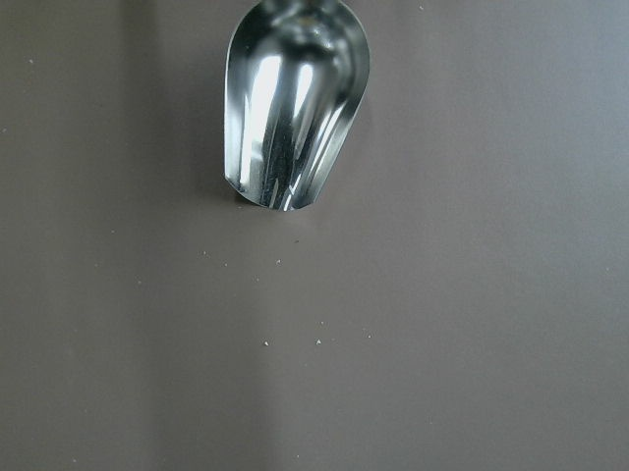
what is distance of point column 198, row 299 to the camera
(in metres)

around 0.342 metres

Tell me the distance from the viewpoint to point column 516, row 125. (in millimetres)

around 337 millimetres

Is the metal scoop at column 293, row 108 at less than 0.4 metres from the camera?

yes

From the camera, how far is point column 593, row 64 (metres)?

around 0.336 metres

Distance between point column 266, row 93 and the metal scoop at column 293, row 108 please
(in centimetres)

around 2.1 centimetres

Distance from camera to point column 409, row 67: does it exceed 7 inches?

yes

